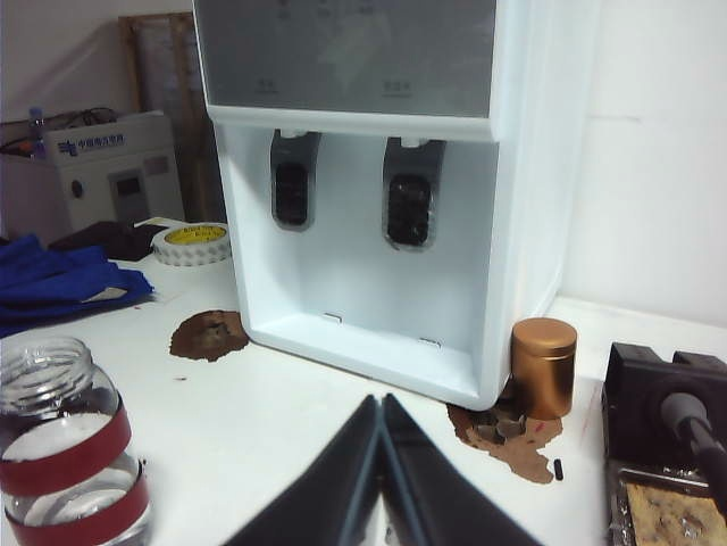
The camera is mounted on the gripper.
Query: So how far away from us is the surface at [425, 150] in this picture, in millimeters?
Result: 343 mm
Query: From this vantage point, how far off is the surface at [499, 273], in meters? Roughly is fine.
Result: 0.35 m
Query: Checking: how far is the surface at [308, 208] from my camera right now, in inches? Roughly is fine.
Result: 16 in
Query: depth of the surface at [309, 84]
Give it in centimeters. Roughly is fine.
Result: 34 cm
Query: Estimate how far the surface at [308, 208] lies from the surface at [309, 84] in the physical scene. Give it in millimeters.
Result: 95 mm
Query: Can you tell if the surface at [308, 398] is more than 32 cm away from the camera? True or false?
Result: true
